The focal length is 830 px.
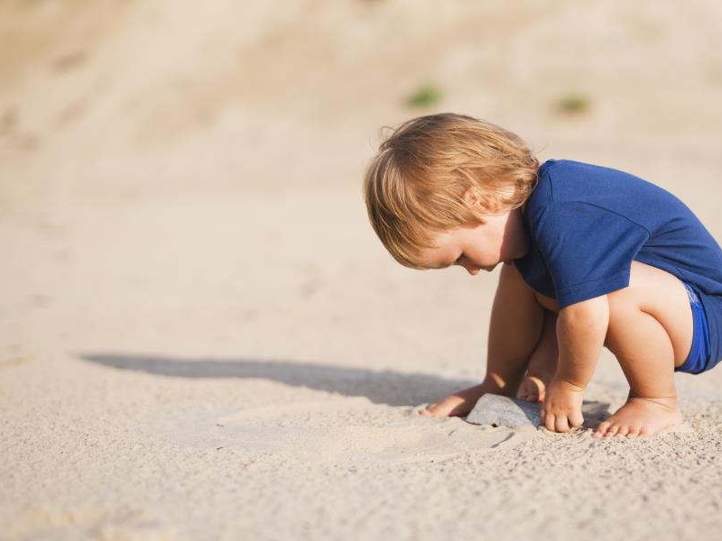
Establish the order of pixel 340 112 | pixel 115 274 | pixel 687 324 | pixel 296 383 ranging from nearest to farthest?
pixel 687 324 → pixel 296 383 → pixel 115 274 → pixel 340 112

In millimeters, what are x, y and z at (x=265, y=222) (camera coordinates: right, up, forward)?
(-750, 380, 6538)

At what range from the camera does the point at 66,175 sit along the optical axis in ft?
29.6

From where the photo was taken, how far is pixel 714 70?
9106 millimetres

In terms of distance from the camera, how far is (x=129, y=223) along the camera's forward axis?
22.1 ft

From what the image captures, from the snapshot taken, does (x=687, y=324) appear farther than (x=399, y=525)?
Yes

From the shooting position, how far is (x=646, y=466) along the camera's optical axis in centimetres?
189

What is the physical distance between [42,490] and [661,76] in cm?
874

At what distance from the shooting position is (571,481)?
1806 mm

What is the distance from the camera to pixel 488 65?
31.7 ft

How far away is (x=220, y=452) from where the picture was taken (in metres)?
2.08

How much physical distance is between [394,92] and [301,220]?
11.8 ft

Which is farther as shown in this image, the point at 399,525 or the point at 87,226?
the point at 87,226

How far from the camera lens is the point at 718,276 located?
7.54 ft

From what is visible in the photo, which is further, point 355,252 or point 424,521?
point 355,252

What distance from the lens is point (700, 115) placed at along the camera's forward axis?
843 centimetres

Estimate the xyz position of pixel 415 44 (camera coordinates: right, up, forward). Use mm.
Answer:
(681, 2821, 10360)

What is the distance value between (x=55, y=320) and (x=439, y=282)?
2.13m

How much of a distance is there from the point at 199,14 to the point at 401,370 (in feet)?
31.1

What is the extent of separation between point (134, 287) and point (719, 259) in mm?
3566

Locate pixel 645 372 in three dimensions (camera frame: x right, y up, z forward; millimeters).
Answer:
(744, -267, 2169)

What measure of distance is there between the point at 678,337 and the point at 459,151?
756 millimetres

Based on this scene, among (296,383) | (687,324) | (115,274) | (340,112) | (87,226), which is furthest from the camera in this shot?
(340,112)
